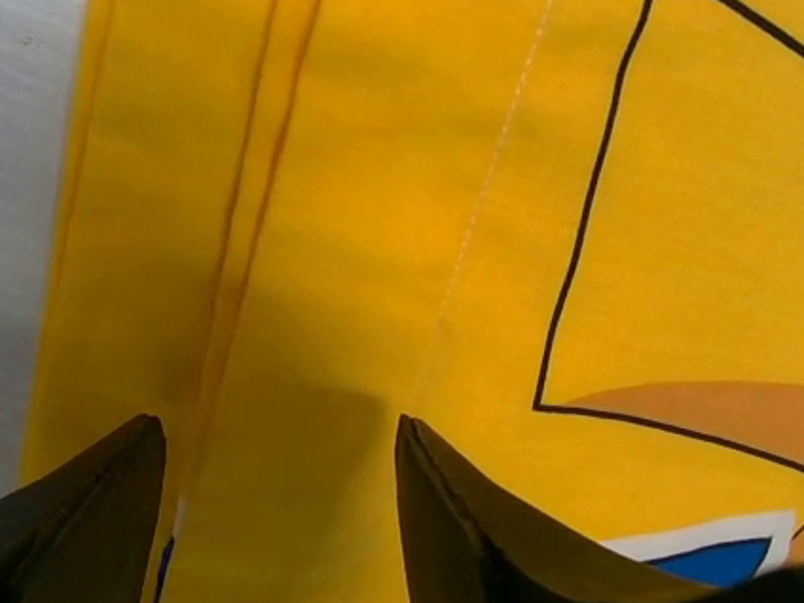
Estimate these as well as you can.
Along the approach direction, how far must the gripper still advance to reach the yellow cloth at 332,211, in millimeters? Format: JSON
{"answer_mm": 30}
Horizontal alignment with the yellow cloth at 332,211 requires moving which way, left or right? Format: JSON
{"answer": "right"}
